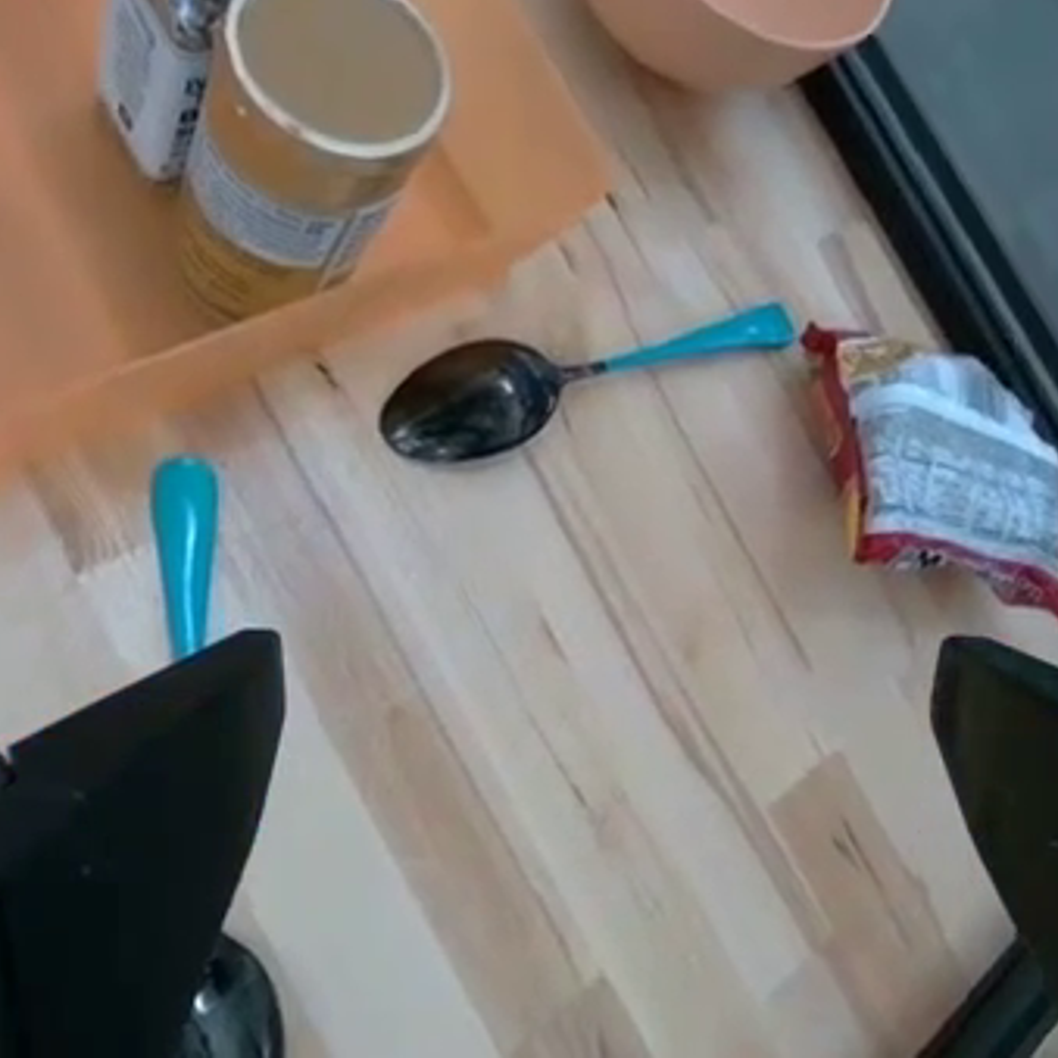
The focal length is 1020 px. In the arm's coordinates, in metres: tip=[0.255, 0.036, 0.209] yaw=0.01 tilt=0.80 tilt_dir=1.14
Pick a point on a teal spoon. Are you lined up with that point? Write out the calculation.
Teal spoon: at (182, 482)
Going straight down, the gripper lands at: (245, 792)
Offset right in the image ≈ -0.029 m
Offset up in the image ≈ 0.092 m
Image right, in the arm's axes = (cos(yaw), sin(yaw)) = (cos(0.01), sin(0.01)) = (1.000, 0.010)
Image up, in the arm's axes = (-sin(yaw), cos(yaw)) = (-0.010, 1.000)
Move = offset right × image right + offset up × image up = -0.029 × (1.000, 0.010) + 0.092 × (-0.010, 1.000) = (-0.030, 0.092) m
New position = tip + move = (0.255, 0.036) + (-0.030, 0.092) = (0.225, 0.128) m
Length of the move = √((-0.030)² + 0.092²) = 0.097 m
Lined up (within 0.02 m)? 0.097 ≥ 0.02, so no
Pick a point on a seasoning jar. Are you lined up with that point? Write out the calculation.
Seasoning jar: at (160, 32)
Going straight down, the gripper lands at: (245, 792)
Offset right in the image ≈ -0.055 m
Offset up in the image ≈ 0.198 m
Image right, in the arm's axes = (cos(yaw), sin(yaw)) = (cos(0.01), sin(0.01)) = (1.000, 0.010)
Image up, in the arm's axes = (-sin(yaw), cos(yaw)) = (-0.010, 1.000)
Move = offset right × image right + offset up × image up = -0.055 × (1.000, 0.010) + 0.198 × (-0.010, 1.000) = (-0.057, 0.197) m
New position = tip + move = (0.255, 0.036) + (-0.057, 0.197) = (0.198, 0.233) m
Length of the move = √((-0.057)² + 0.197²) = 0.205 m
Lined up (within 0.02 m)? 0.205 ≥ 0.02, so no
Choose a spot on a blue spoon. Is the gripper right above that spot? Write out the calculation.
Blue spoon: at (472, 404)
Going straight down, the gripper lands at: (245, 792)
Offset right in the image ≈ 0.066 m
Offset up in the image ≈ 0.135 m
Image right, in the arm's axes = (cos(yaw), sin(yaw)) = (cos(0.01), sin(0.01)) = (1.000, 0.010)
Image up, in the arm's axes = (-sin(yaw), cos(yaw)) = (-0.010, 1.000)
Move = offset right × image right + offset up × image up = 0.066 × (1.000, 0.010) + 0.135 × (-0.010, 1.000) = (0.065, 0.136) m
New position = tip + move = (0.255, 0.036) + (0.065, 0.136) = (0.320, 0.172) m
Length of the move = √(0.065² + 0.136²) = 0.151 m
Lined up (within 0.02 m)? 0.151 ≥ 0.02, so no
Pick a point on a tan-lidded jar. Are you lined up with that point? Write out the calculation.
Tan-lidded jar: at (326, 92)
Going straight down, the gripper lands at: (245, 792)
Offset right in the image ≈ -0.015 m (as if seen from straight overhead; perspective puts the point's pixel right of the landing spot)
Offset up in the image ≈ 0.161 m
Image right, in the arm's axes = (cos(yaw), sin(yaw)) = (cos(0.01), sin(0.01)) = (1.000, 0.010)
Image up, in the arm's axes = (-sin(yaw), cos(yaw)) = (-0.010, 1.000)
Move = offset right × image right + offset up × image up = -0.015 × (1.000, 0.010) + 0.161 × (-0.010, 1.000) = (-0.017, 0.161) m
New position = tip + move = (0.255, 0.036) + (-0.017, 0.161) = (0.238, 0.197) m
Length of the move = √((-0.017)² + 0.161²) = 0.162 m
Lined up (within 0.02 m)? 0.162 ≥ 0.02, so no
